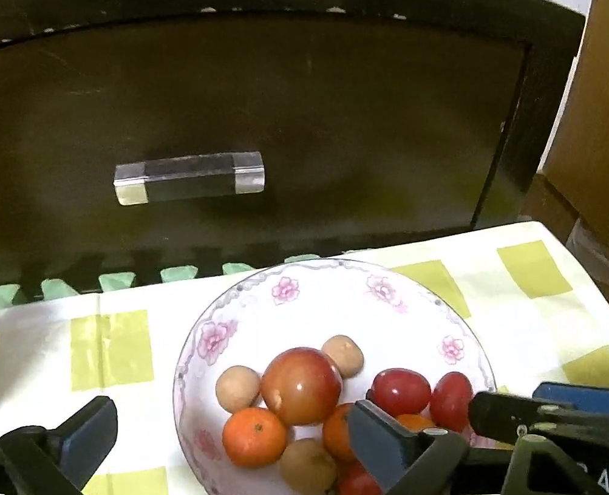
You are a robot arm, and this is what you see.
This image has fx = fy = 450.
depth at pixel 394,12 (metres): 0.233
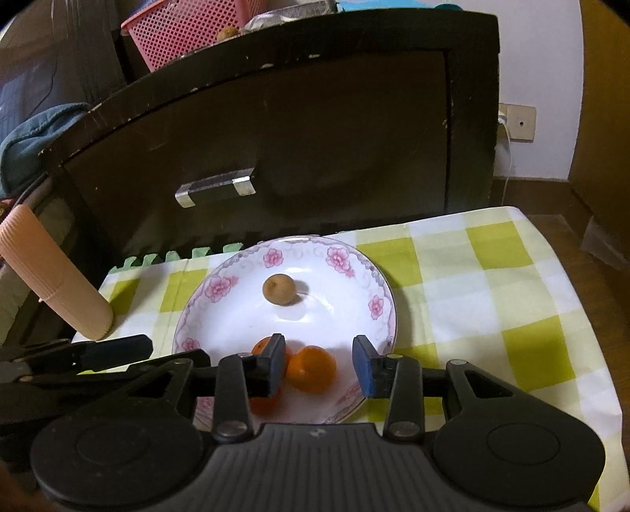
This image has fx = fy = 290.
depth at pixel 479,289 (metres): 0.222
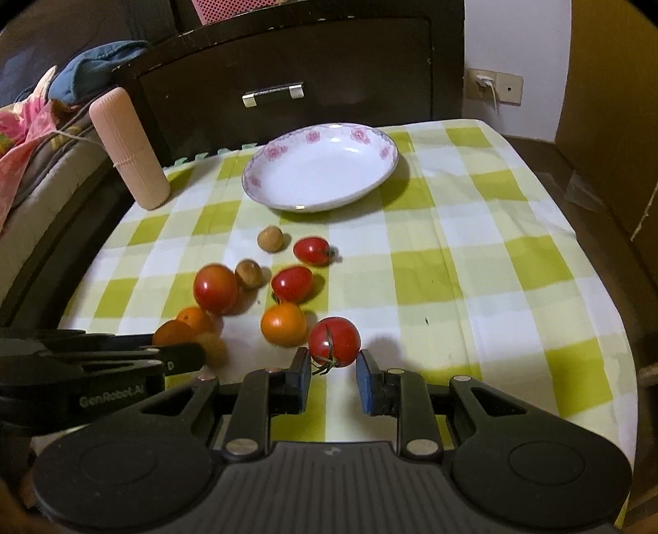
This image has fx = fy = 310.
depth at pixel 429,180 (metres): 0.326
